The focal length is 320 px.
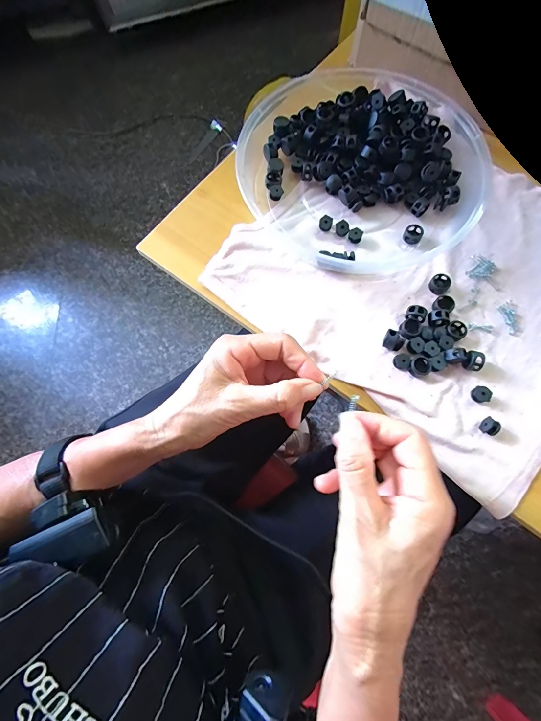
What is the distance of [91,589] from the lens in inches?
8.57

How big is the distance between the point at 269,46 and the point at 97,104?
0.604m

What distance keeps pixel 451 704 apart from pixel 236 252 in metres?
0.934

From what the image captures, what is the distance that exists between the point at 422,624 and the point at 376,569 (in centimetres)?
76.4

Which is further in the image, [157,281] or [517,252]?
[157,281]

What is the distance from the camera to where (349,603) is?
0.559ft

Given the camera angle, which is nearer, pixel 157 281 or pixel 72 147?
pixel 157 281

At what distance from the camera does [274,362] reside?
0.257 meters

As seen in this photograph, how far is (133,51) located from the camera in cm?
110.8

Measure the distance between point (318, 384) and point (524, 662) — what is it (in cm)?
89.9

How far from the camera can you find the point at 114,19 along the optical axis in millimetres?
1027

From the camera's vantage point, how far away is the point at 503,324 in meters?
0.291

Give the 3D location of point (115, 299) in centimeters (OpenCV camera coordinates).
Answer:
(-42.8, -16.8, 88.7)

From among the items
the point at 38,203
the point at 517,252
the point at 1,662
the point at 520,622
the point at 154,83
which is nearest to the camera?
the point at 1,662

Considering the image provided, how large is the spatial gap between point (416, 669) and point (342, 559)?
2.560 feet

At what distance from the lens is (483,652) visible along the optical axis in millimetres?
660

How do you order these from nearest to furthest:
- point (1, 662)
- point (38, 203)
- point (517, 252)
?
point (1, 662)
point (517, 252)
point (38, 203)

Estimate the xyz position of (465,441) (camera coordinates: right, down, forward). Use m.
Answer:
(0.159, 0.066, 0.262)

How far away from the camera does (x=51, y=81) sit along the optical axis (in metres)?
0.941

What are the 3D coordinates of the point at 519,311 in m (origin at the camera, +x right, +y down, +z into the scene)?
(0.227, -0.045, 0.293)

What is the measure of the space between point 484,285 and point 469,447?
0.152 metres

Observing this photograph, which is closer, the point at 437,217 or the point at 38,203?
the point at 437,217

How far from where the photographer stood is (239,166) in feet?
0.989
